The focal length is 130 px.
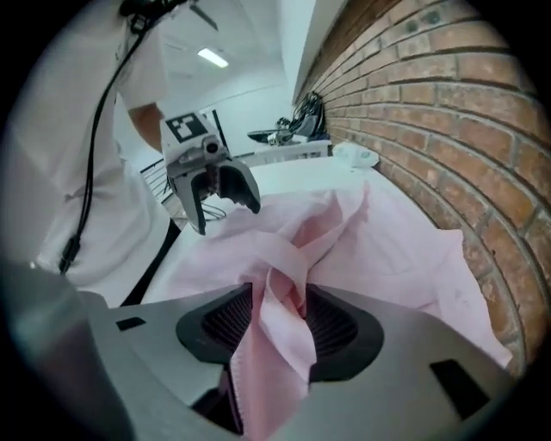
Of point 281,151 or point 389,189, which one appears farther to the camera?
point 281,151

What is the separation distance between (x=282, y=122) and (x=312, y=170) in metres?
3.07

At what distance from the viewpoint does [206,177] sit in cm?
19.3

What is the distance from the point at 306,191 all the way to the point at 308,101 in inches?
44.53

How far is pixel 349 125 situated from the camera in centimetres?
53.1

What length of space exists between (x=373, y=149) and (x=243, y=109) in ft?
12.79

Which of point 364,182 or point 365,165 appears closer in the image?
point 364,182

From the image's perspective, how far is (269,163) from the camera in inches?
41.18

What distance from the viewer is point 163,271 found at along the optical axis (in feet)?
0.71

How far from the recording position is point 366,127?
0.39 m

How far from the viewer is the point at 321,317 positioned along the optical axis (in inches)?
3.17

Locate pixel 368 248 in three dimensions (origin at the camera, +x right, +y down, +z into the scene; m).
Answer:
(0.136, 0.041, 0.172)

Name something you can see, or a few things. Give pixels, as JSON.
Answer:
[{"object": "brick wall", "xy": [447, 111]}]

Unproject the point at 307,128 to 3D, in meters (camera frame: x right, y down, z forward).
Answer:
(0.247, -0.762, 0.930)

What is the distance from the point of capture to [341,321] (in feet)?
0.20

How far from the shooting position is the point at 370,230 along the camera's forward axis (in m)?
0.20

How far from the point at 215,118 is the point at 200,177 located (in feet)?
15.30

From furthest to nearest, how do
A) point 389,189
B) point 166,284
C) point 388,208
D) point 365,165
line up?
1. point 365,165
2. point 389,189
3. point 388,208
4. point 166,284
